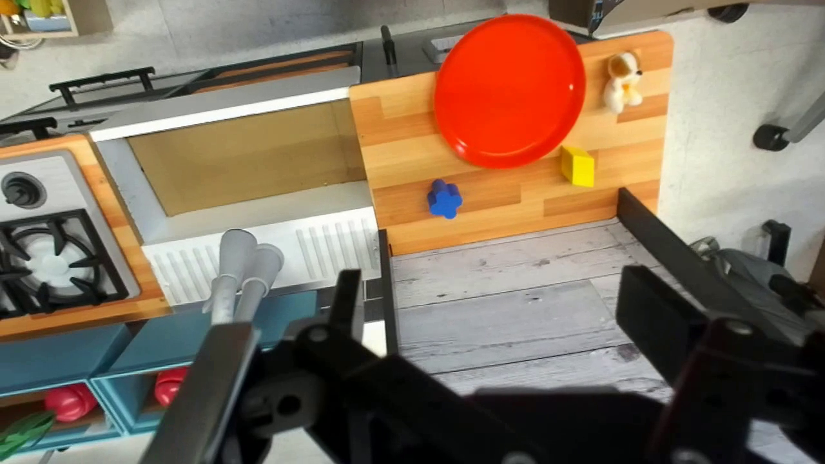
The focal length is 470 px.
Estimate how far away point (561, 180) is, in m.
0.629
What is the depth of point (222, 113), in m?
0.576
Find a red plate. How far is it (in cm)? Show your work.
Location: (511, 81)
Edges: (435, 91), (584, 91)
Span in pixels = 584 − 435 = 149 px
Physical span ≈ 17.7 cm
Depth = focal length × physical span ÷ span in pixels = 470 × 17.7 ÷ 149 = 55.8 cm
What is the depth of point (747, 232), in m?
1.353
